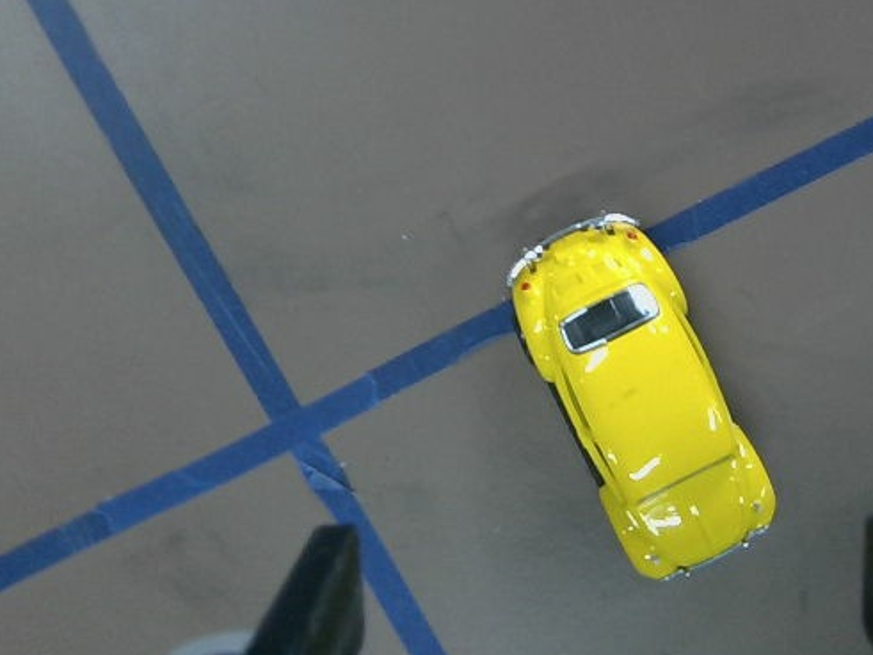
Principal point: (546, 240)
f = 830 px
Along the camera axes (x right, y down, z forward), how far is the car from the camera in each direction? Give signed values in meters. [0.015, 0.023, 0.219]
Write the position of the blue tape grid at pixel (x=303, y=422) relative to the camera as x, y, z, in meters, using the axes x right, y down, z forward. [-0.072, 0.054, 0.247]
